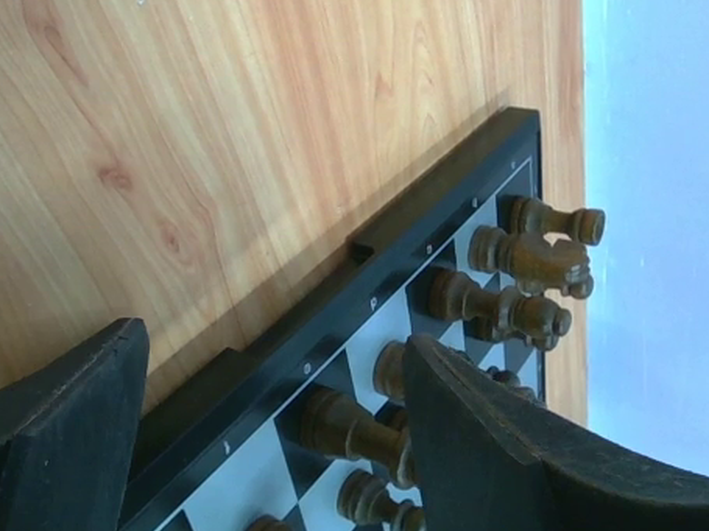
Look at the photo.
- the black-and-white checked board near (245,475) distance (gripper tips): 3.9 centimetres.
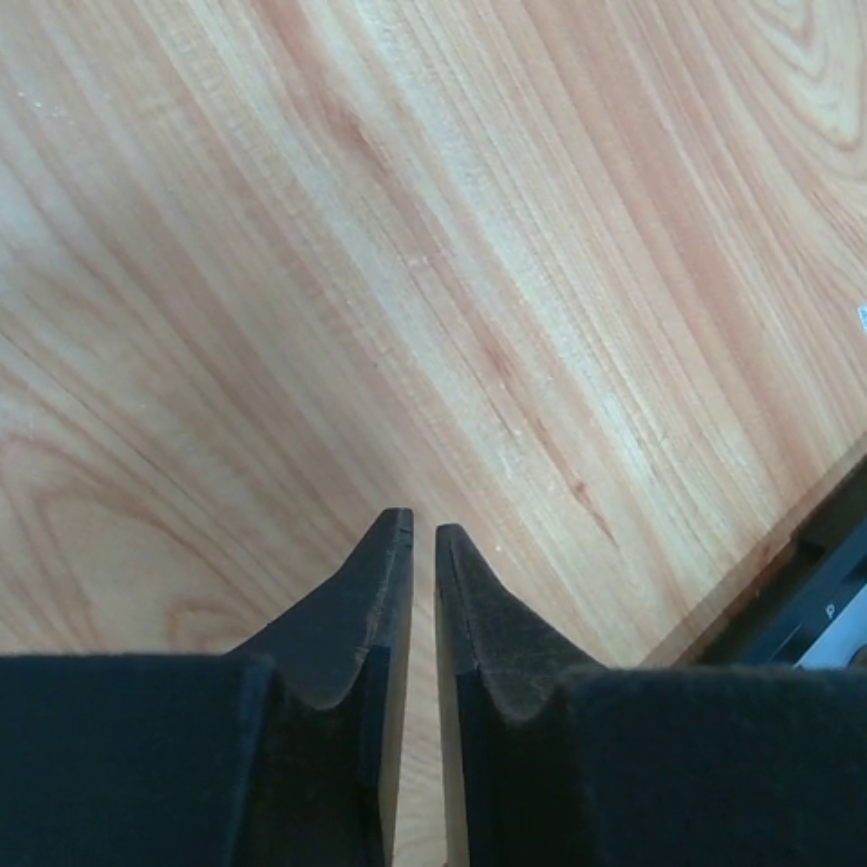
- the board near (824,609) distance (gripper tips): 12.1 centimetres.
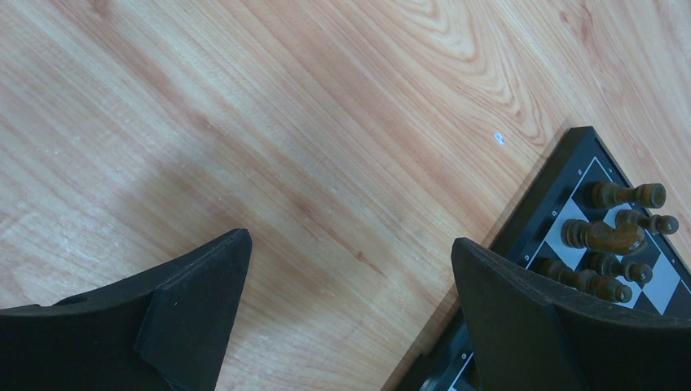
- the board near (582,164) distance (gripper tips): 15.5 centimetres.
